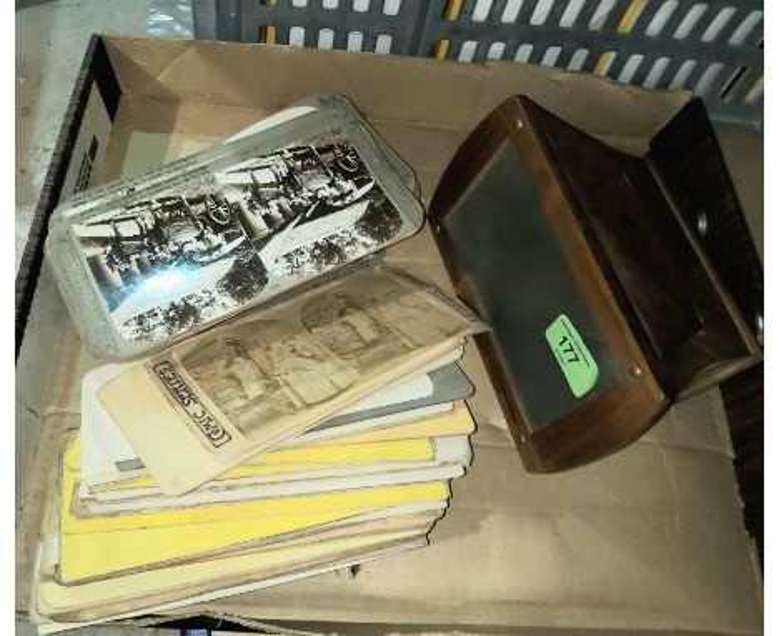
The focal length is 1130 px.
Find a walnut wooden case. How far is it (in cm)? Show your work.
Position in the image: (593, 273)
Opposite edges: (523, 97), (646, 427)
Apparent size = sqrt((646 - 523)^2 + (427 - 97)^2) = 352 px
Physical size: about 17.9 cm
Depth = focal length * physical size / apparent size = 1130 * 17.9 / 352 = 57.5 cm
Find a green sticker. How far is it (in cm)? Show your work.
Position in the image: (571, 355)
Opposite edges: (556, 320), (588, 390)
Apparent size = sqrt((588 - 556)^2 + (390 - 320)^2) = 77 px
Physical size: about 3.7 cm
Depth = focal length * physical size / apparent size = 1130 * 3.7 / 77 = 54.3 cm
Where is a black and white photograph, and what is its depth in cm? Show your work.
Position in the image: (237, 235)
Opposite edges: (100, 285), (377, 185)
Apparent size = sqrt((377 - 100)^2 + (285 - 185)^2) = 294 px
Physical size: about 15.2 cm
Depth = focal length * physical size / apparent size = 1130 * 15.2 / 294 = 58.4 cm
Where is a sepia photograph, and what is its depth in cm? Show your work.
Position in the image: (315, 350)
Opposite edges: (202, 390), (455, 313)
Apparent size = sqrt((455 - 202)^2 + (390 - 313)^2) = 264 px
Physical size: about 13.4 cm
Depth = focal length * physical size / apparent size = 1130 * 13.4 / 264 = 57.4 cm
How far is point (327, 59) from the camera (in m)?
0.661
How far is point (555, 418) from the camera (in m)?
0.571
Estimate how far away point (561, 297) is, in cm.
55.7
